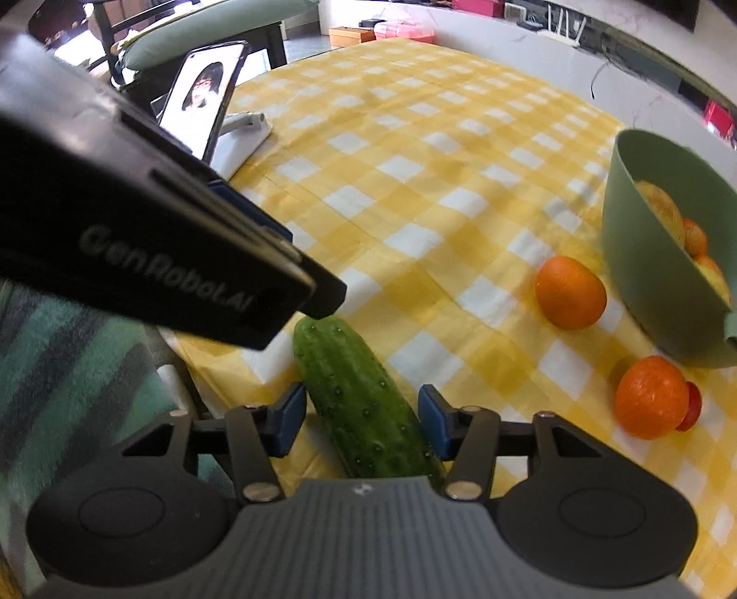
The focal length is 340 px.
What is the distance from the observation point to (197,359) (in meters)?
0.18

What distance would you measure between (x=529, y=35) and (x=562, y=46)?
0.549 ft

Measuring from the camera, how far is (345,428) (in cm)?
11.9

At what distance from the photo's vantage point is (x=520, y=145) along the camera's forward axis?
28.6 centimetres

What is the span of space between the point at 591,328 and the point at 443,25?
193.5 cm

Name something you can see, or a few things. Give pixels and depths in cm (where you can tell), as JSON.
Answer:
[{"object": "small red fruit", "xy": [691, 406]}, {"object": "dark green cucumber", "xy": [359, 401], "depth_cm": 12.2}]

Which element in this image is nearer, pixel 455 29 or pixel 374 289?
pixel 374 289

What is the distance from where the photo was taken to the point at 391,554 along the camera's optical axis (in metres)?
0.04

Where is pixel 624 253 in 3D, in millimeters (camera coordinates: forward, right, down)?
(165, 159, -35)

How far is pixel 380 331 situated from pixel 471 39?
1870 millimetres

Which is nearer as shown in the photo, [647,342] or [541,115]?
[647,342]

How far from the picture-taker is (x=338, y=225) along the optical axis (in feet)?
0.76

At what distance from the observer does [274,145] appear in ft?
0.96

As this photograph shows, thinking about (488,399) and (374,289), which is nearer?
(488,399)

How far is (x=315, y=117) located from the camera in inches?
12.52

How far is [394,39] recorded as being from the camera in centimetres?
51.2

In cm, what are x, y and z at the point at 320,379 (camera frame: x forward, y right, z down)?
(13.1, -1.7, 2.7)

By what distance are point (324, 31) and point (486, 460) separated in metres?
2.74
